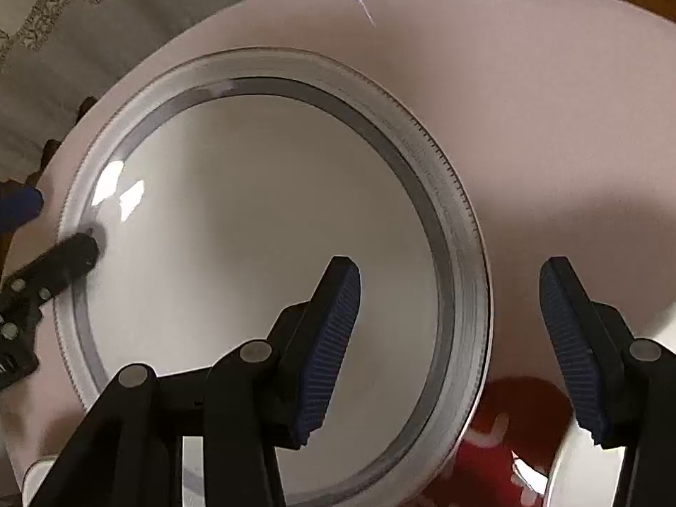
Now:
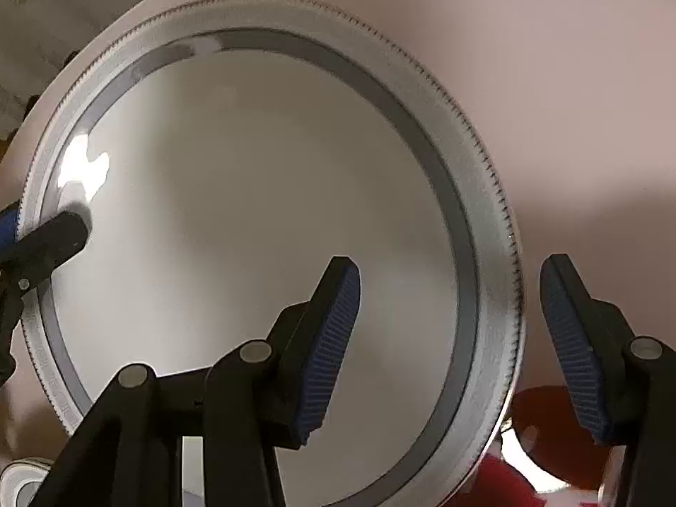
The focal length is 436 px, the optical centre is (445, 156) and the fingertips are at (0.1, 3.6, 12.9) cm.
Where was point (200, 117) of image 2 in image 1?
[218, 150]
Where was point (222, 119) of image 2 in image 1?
[236, 151]
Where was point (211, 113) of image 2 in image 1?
[227, 147]
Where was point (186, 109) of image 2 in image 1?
[205, 143]
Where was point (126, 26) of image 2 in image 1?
[146, 76]
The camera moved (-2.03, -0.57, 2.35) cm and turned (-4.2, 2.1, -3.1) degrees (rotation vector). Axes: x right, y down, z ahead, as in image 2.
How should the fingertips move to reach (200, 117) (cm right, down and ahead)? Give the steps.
Same point in image 1: (218, 150)
Lens distortion: too large to triangulate
Depth ≈ 13.7 cm
Right of the camera ≈ -8.7 cm
Down from the camera ≈ -1.4 cm
From the fingertips = (right, down, depth) - fingertips = (-8.7, -1.4, 13.7) - (0.1, 3.6, 12.9) = (-8.8, -5.0, 0.8) cm
Between the fingers? no
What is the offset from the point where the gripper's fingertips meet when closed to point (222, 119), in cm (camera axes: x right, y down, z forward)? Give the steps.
Same point in image 1: (236, 151)
Lens distortion: too large to triangulate
Depth ≈ 13.8 cm
Right of the camera ≈ -7.8 cm
Down from the camera ≈ -1.3 cm
From the fingertips = (right, down, depth) - fingertips = (-7.8, -1.3, 13.8) - (0.1, 3.6, 12.9) = (-7.9, -4.9, 0.9) cm
Between the fingers? no
